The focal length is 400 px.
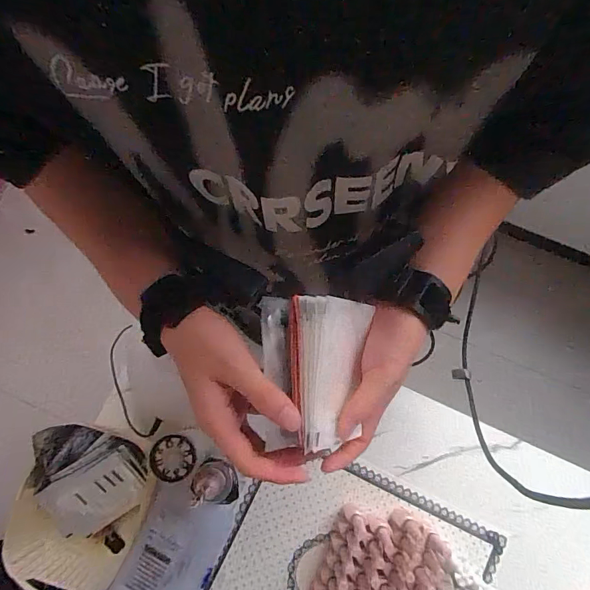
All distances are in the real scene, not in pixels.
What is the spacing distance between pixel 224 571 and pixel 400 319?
1.665 ft

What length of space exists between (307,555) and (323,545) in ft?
0.090

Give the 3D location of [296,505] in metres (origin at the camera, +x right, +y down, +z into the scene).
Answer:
(0.003, 0.323, 0.603)

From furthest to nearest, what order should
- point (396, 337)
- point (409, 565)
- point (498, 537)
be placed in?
point (498, 537) > point (409, 565) > point (396, 337)

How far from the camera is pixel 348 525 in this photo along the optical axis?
1.828 feet

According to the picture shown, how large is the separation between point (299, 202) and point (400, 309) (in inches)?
4.57

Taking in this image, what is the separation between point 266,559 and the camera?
0.587 metres

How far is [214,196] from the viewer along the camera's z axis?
0.319 meters

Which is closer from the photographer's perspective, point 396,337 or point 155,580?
point 396,337

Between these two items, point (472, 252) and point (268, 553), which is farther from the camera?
point (268, 553)

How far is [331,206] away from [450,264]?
115mm

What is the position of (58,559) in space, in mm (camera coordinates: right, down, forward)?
(-328, 369, 550)

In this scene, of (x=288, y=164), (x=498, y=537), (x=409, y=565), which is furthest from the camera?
(x=498, y=537)

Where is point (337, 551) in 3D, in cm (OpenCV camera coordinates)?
(6.0, 36.1, 54.7)

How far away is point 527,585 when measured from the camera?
565 mm

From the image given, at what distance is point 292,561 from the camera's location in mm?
585

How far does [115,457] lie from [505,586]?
1.959 ft

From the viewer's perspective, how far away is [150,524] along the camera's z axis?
1.814 ft

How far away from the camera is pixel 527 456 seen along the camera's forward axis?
1.970 ft

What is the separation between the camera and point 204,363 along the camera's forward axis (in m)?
0.278

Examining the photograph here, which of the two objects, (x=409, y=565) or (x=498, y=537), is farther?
(x=498, y=537)

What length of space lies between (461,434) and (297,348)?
0.451 meters

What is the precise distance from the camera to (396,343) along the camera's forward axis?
30.7 centimetres
